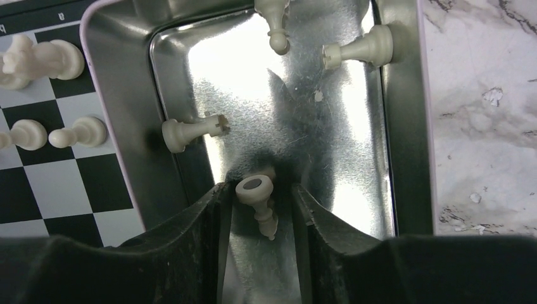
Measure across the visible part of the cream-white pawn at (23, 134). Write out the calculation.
Physical size ≈ 1.4 cm
Endpoints: (23, 120), (23, 148)
Size in pixels = 148 - 120 = 28 px
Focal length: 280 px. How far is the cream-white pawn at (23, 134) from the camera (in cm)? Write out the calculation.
Distance = focal length × physical size / size in pixels = 280 × 1.4 / 28 = 14.0 cm
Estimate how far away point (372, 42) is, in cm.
11.6
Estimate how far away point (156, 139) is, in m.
0.140
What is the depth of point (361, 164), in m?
0.145
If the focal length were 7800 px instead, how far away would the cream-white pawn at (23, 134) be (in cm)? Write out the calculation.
Distance = focal length × physical size / size in pixels = 7800 × 1.4 / 28 = 390.0 cm
